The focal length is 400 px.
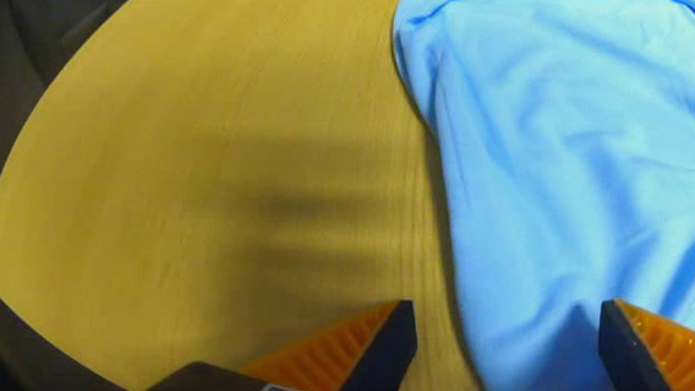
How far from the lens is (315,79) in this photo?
250 millimetres

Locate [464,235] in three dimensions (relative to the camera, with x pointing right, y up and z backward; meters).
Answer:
(0.049, -0.020, -0.161)

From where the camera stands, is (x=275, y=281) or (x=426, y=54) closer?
(x=275, y=281)

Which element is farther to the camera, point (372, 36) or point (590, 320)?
point (372, 36)

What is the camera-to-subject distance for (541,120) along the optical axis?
0.186 meters

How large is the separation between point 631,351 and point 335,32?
0.289 metres

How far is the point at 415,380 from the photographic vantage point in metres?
0.143

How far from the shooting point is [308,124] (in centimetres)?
22.9

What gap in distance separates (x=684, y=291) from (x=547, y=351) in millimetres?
67

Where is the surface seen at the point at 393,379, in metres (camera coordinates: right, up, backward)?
(0.009, -0.071, -0.123)

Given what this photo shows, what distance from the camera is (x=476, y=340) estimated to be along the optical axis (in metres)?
0.140

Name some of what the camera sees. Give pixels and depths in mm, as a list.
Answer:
- wooden table (219, 119): 250 mm
- light blue polo shirt (586, 144): 171 mm

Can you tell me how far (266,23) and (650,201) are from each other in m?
0.322

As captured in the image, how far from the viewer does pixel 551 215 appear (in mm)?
159

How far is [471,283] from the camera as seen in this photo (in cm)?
15.1

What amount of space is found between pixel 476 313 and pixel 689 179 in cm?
13.3

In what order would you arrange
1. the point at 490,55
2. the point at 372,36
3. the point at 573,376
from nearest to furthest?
the point at 573,376
the point at 490,55
the point at 372,36

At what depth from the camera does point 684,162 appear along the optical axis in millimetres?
148
